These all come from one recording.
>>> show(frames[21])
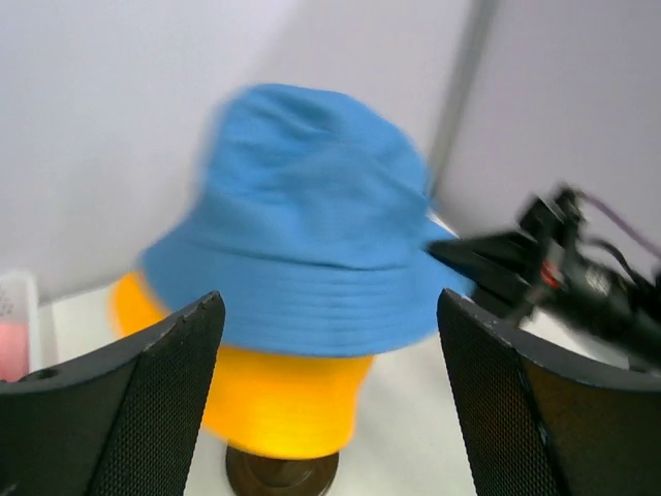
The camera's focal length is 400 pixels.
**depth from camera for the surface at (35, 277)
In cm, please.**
68.1

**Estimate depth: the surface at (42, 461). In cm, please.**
6.1

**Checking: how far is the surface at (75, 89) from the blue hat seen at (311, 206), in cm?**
49.4

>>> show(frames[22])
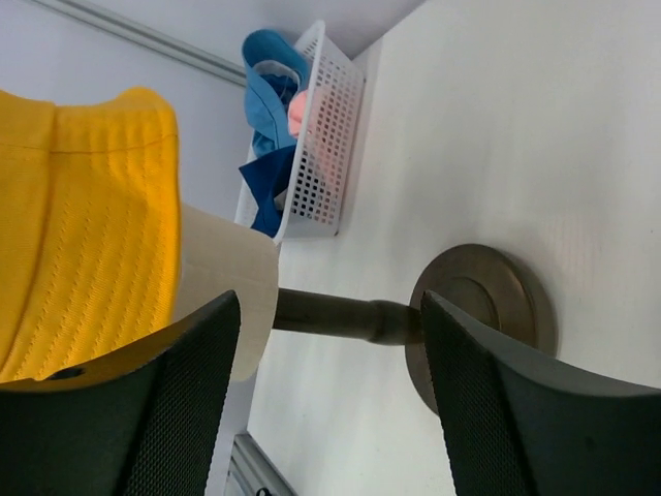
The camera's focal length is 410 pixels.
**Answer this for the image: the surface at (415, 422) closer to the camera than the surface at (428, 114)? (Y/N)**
Y

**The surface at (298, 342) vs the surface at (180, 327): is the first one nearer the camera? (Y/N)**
N

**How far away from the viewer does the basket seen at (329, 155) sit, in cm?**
59.5

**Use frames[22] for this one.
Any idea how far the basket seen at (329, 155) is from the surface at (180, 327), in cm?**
51.5

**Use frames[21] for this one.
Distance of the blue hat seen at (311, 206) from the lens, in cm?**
24.8

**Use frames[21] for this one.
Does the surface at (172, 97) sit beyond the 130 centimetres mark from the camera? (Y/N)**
N

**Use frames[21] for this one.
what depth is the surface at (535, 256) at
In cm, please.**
30.7

